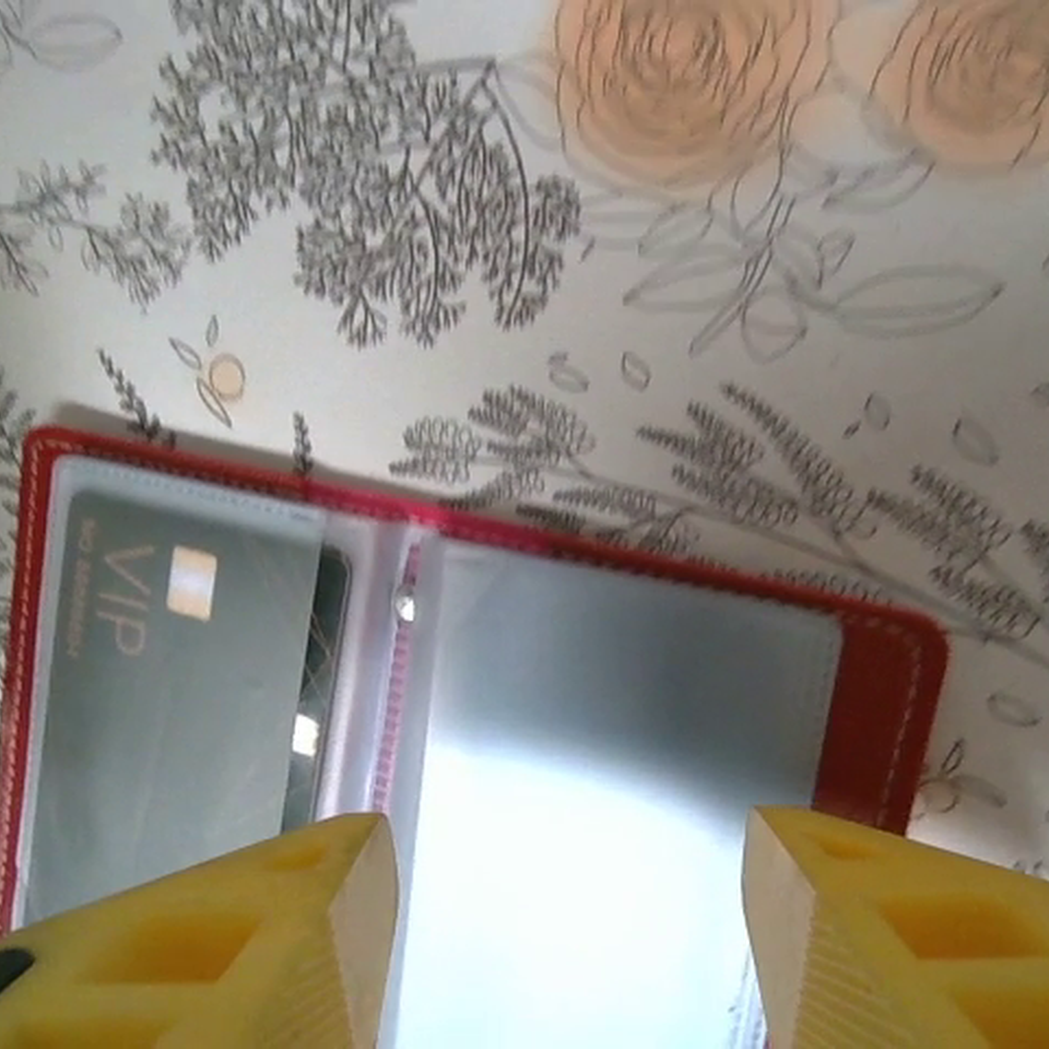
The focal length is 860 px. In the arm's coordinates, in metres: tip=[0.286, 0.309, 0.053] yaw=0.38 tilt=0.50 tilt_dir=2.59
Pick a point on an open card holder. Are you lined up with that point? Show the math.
Open card holder: at (619, 700)
Going straight down, the gripper lands at: (645, 746)
Offset right in the picture ≈ -0.004 m
Offset up in the picture ≈ 0.007 m
Picture right, in the arm's axes = (cos(yaw), sin(yaw)) = (cos(0.38), sin(0.38)) = (0.929, 0.371)
Picture up, in the arm's axes = (-sin(yaw), cos(yaw)) = (-0.371, 0.929)
Move = offset right * picture right + offset up * picture up = -0.004 * (0.929, 0.371) + 0.007 * (-0.371, 0.929) = (-0.006, 0.005) m
Target = tip + move = (0.286, 0.309) + (-0.006, 0.005) = (0.280, 0.314) m
Length of the move = sqrt((-0.006)^2 + 0.005^2) = 0.008 m
Lined up (within 0.02 m)? 0.008 < 0.02, so yes
